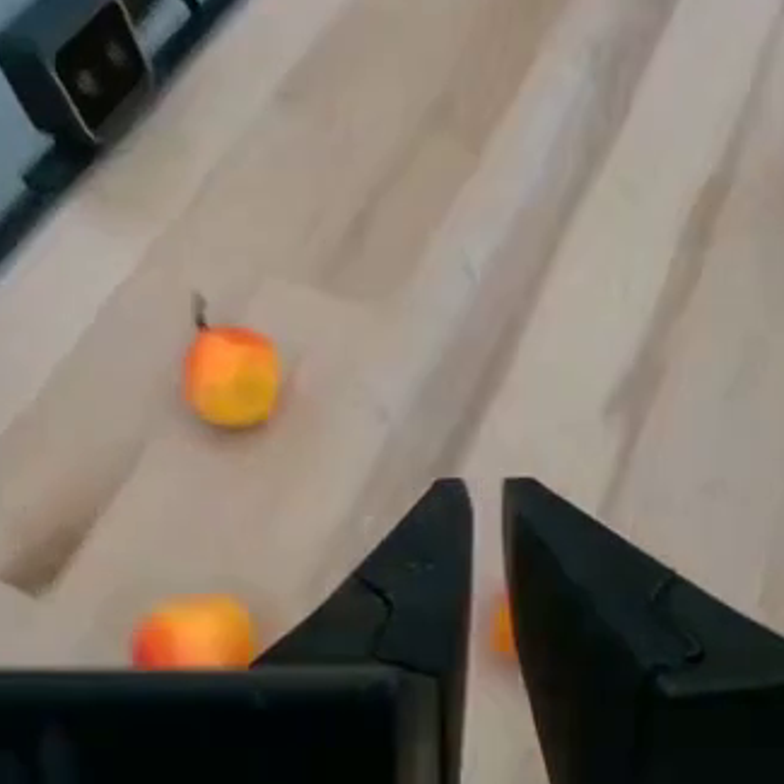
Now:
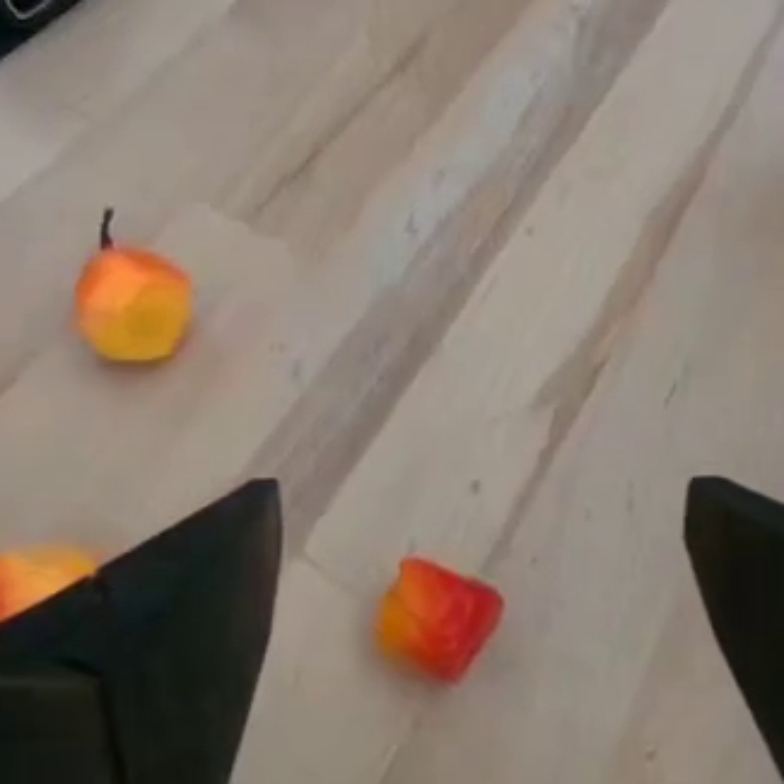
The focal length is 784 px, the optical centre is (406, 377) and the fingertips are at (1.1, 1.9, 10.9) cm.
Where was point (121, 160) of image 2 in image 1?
[201, 248]
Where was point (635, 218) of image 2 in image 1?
[674, 223]
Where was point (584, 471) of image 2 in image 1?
[661, 467]
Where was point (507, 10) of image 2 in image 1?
[523, 51]
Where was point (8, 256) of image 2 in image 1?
[117, 351]
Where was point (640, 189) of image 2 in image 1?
[674, 194]
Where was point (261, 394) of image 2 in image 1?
[354, 439]
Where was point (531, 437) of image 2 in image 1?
[607, 443]
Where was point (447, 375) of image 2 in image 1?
[519, 398]
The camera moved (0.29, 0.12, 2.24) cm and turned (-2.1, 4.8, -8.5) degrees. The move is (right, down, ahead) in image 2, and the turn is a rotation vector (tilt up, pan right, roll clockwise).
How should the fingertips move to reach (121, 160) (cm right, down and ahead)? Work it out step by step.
In image 1: (201, 248)
Lens distortion: small
With the camera's turn undone = (201, 248) rotated by (2.1, -4.8, 8.5) degrees = (152, 180)
Shift in x = 152 − 121 = 31 px
Pixels from centre = 152 − 406 = -254 px
Depth = (focal length × move right − pixels from centre × move ahead) / shift = (784 × 0.29 − (-254) × 2.24) / 31 = (227.36 − (-568.96)) / 31 = 796.32 / 31 = 25.7 cm
Right of the camera = (x − centre x) × depth / focal length = (121 − 406) × 25.7 / 784 = -9.3 cm
Down from the camera = (y − centre y) × depth / focal length = (160 − 377) × 25.7 / 784 = -7.1 cm
From the fingertips = (right, down, depth) − fingertips = (-9.3, -7.1, 25.7) − (1.1, 1.9, 10.9) = (-10.4, -9.0, 14.8) cm
If I closed now, would that point be between the fingertips? no
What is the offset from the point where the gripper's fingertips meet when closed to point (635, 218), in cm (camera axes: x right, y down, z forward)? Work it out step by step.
In image 1: (674, 223)
Lens distortion: small
With the camera's turn undone = (674, 223) rotated by (2.1, -4.8, 8.5) degrees = (626, 233)
Shift in y = 233 − 218 = 15 px
Pixels from centre = 233 − 377 = -144 px
Depth = (focal length × move down − pixels from centre × move ahead) / shift = (784 × 0.12 − (-144) × 2.24) / 15 = (94.08 − (-322.56)) / 15 = 416.64 / 15 = 27.8 cm
Right of the camera = (x − centre x) × depth / focal length = (635 − 406) × 27.8 / 784 = 8.1 cm
Down from the camera = (y − centre y) × depth / focal length = (218 − 377) × 27.8 / 784 = -5.6 cm
From the fingertips = (right, down, depth) − fingertips = (8.1, -5.6, 27.8) − (1.1, 1.9, 10.9) = (7.0, -7.5, 16.9) cm
If I closed now, would that point be between the fingertips? no
